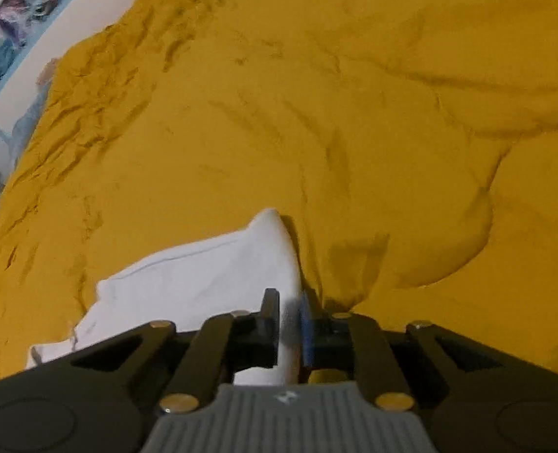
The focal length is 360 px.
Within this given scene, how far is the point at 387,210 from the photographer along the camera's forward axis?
18.3 centimetres

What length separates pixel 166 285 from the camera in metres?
0.270

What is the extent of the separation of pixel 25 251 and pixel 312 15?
81.0cm

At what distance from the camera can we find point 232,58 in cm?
45.5

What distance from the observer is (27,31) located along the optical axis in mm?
1416

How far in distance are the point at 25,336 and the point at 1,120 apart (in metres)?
1.872

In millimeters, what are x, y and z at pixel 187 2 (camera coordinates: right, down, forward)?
(-294, -696, 966)

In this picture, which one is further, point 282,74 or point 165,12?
point 165,12

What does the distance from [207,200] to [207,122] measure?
0.121 m

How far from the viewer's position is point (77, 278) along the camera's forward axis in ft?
1.345

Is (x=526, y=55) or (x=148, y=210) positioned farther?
(x=148, y=210)

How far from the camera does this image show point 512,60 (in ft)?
0.574

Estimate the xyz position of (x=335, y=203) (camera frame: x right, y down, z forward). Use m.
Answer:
(0.032, -0.013, 0.208)

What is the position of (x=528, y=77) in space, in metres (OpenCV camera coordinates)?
(0.144, -0.085, 0.163)

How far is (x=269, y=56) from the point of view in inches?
14.79

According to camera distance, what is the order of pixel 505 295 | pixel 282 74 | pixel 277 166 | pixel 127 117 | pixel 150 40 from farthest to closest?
pixel 150 40
pixel 127 117
pixel 282 74
pixel 277 166
pixel 505 295

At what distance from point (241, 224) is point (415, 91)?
14.9cm

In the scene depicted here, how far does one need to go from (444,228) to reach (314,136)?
12.4 centimetres

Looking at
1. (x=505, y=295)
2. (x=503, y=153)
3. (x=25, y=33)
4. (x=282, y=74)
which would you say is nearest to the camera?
(x=505, y=295)

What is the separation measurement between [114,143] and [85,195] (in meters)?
0.123

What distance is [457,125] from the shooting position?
0.597 ft

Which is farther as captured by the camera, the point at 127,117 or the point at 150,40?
the point at 150,40

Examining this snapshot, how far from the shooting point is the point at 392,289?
0.525 feet
